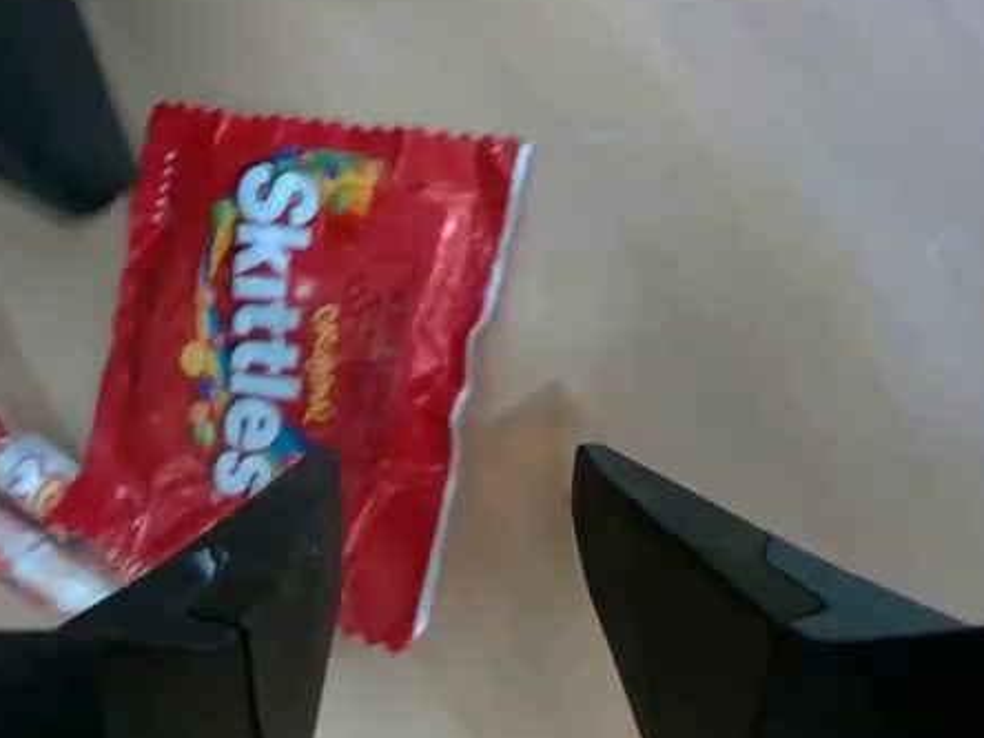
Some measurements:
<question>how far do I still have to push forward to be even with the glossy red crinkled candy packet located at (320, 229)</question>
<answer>2.5 centimetres</answer>
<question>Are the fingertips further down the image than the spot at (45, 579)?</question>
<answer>no</answer>
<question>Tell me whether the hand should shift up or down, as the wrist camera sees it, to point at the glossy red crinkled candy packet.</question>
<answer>up</answer>
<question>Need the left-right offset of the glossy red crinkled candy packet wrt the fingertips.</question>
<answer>2.6 centimetres left</answer>
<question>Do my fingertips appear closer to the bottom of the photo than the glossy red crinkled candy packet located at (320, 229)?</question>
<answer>yes</answer>
